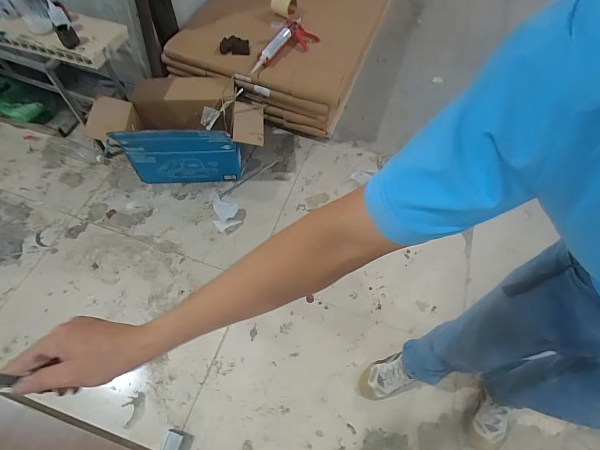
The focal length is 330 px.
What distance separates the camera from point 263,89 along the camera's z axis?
156.3 cm

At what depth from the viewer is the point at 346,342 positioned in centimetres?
122.1

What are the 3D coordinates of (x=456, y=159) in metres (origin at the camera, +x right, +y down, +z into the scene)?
(0.112, -0.047, 0.239)

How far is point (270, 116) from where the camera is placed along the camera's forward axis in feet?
5.512

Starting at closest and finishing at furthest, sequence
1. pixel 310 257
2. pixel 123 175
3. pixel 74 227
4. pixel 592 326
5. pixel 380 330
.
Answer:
pixel 310 257 → pixel 592 326 → pixel 380 330 → pixel 74 227 → pixel 123 175

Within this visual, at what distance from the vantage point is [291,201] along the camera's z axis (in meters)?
1.540

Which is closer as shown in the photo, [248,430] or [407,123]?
[248,430]

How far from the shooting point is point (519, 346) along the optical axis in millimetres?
623

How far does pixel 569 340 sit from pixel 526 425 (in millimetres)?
781

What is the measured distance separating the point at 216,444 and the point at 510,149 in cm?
119.5

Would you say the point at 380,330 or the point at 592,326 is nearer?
the point at 592,326

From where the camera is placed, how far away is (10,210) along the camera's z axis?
1.471 metres

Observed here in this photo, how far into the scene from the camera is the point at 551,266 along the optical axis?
527 mm

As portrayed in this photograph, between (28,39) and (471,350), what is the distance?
180.7 cm

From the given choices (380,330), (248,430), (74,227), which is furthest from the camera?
(74,227)

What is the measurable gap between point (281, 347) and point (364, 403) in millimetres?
336

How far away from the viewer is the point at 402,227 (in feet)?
0.943

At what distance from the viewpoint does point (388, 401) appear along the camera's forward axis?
1.124 metres

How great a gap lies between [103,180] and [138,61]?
63.9 cm

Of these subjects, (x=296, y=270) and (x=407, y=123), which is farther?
(x=407, y=123)

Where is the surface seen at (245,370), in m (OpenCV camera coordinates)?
(-0.191, 0.509, 1.167)

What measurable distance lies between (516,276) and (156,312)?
1.195 m

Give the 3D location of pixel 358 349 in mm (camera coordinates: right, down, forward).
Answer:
(214, 453, 1209)
